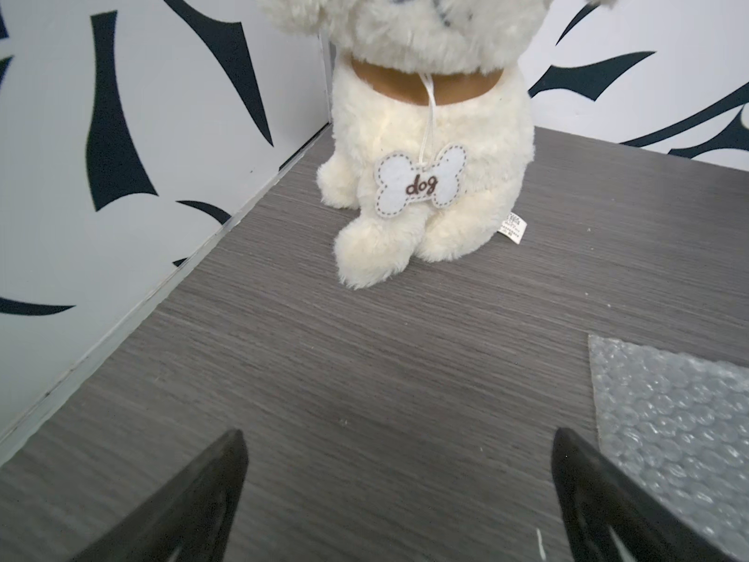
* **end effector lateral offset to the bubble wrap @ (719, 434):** 0.17 m right.
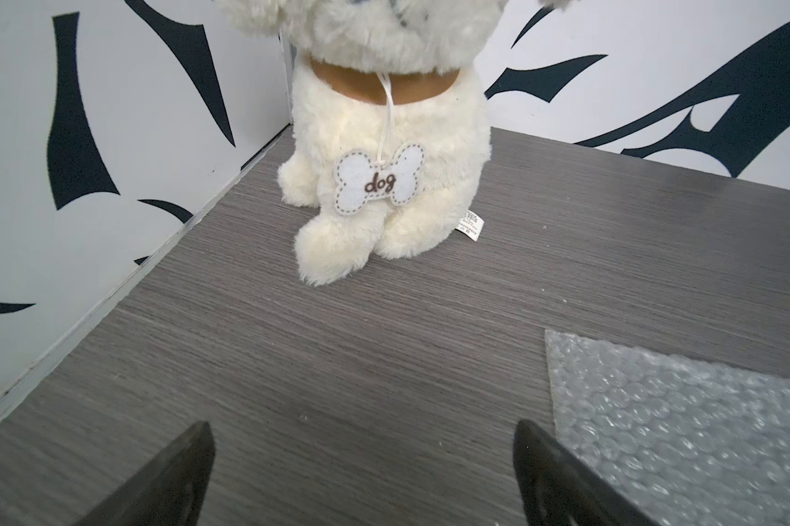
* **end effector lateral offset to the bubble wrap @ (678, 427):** 0.17 m right.
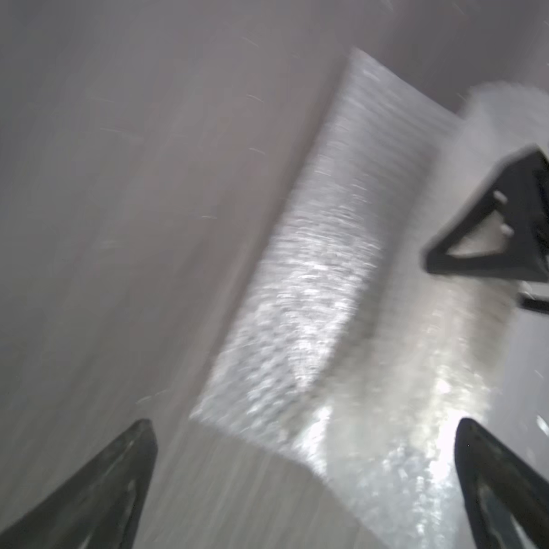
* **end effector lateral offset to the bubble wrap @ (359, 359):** 0.05 m right.
